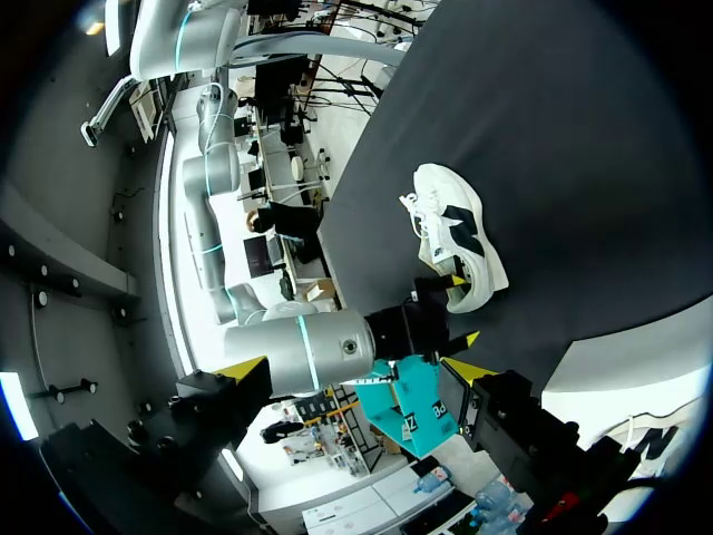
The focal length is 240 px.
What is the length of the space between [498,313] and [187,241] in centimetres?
395.6

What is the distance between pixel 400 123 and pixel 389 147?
81mm

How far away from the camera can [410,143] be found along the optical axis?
1.558 ft

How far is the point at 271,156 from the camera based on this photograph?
3.87 metres

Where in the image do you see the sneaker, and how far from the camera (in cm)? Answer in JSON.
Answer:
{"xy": [458, 234], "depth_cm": 35.4}

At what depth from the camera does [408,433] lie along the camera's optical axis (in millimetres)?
654

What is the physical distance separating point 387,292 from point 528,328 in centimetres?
49.0

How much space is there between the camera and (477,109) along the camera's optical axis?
0.29 m

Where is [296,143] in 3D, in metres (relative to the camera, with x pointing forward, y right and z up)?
(3.420, -0.963, 2.171)

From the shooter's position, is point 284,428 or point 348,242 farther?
point 284,428

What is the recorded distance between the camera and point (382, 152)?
577 mm

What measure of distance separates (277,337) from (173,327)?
10.426 feet

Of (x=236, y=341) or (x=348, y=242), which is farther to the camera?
(x=348, y=242)

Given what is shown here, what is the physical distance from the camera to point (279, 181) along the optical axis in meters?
3.78

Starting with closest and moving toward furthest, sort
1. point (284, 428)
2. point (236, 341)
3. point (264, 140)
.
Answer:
point (236, 341) → point (284, 428) → point (264, 140)

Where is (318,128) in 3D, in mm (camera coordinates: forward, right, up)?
(2819, -511, 2020)

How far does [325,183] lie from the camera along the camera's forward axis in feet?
10.18

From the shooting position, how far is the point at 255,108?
10.588 feet
